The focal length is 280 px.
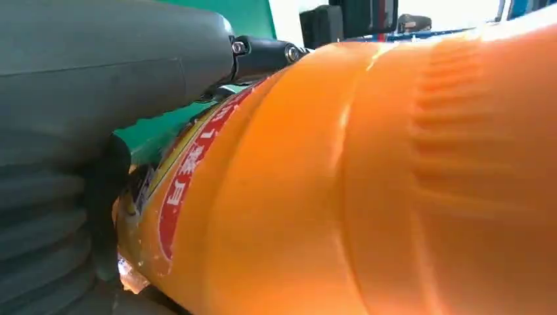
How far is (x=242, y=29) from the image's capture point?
0.535 meters

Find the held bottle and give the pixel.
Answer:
[394, 183]
